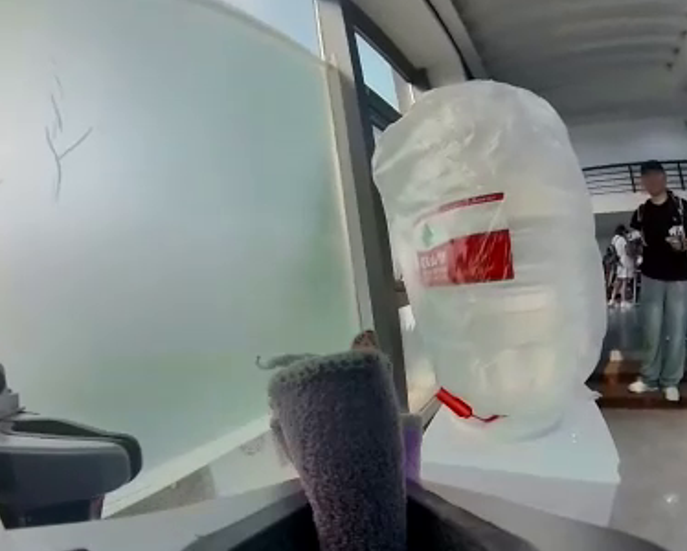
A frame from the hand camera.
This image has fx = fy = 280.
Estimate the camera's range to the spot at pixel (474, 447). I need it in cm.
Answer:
30.2 centimetres
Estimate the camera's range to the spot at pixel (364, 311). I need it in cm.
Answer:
97.8 centimetres
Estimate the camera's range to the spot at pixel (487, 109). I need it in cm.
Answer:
29.9 centimetres
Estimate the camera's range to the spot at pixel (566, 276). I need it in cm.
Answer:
26.6 centimetres
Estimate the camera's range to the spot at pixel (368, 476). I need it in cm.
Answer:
5.9 centimetres
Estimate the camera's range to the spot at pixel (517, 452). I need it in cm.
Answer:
26.8 centimetres
